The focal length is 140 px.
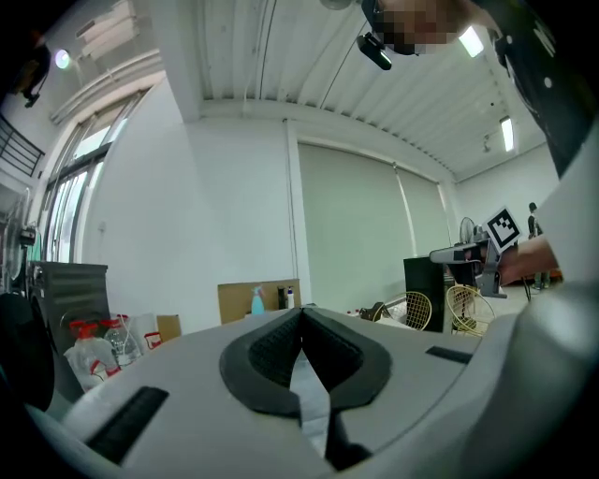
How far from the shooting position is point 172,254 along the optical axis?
2.894 feet

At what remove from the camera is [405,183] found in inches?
79.41

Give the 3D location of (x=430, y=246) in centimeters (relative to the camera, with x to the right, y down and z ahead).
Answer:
(227.5, 16.4, 194.7)

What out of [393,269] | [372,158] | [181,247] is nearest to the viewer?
[181,247]

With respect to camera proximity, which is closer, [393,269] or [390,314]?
[390,314]

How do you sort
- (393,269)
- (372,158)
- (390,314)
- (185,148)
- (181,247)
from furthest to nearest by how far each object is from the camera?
(372,158)
(393,269)
(390,314)
(185,148)
(181,247)

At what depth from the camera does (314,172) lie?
153.3 centimetres

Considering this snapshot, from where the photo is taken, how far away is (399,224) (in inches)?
69.81

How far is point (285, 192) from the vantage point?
1.223 metres

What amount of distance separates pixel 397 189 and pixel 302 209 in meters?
1.744

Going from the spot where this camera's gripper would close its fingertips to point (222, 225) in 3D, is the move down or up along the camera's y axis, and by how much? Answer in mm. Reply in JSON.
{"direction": "up", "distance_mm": 142}

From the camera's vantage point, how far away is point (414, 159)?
196.6 cm

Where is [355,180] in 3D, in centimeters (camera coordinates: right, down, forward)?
(70.4, -73.7, 168.1)

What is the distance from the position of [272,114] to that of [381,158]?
170.6cm

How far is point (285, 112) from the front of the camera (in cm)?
131.4

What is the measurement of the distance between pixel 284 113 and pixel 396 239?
83.32 inches

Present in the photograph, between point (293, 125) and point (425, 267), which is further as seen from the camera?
point (293, 125)

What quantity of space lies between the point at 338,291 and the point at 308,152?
5.353ft

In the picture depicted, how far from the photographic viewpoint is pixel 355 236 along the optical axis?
151.7cm

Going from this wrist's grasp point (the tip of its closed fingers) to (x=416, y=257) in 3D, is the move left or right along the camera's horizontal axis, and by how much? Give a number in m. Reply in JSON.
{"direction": "right", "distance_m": 1.110}

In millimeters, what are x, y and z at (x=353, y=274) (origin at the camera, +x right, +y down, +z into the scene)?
(562, 400, 1427)

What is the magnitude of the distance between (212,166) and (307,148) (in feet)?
3.637

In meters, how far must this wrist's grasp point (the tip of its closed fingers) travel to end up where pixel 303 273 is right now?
1.015

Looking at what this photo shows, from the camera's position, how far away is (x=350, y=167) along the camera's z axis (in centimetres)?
170.5

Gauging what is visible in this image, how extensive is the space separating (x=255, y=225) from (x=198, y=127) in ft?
4.352

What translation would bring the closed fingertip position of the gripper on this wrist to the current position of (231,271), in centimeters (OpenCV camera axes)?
(-52.6, 20.8, 87.7)

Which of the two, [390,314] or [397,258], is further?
[397,258]
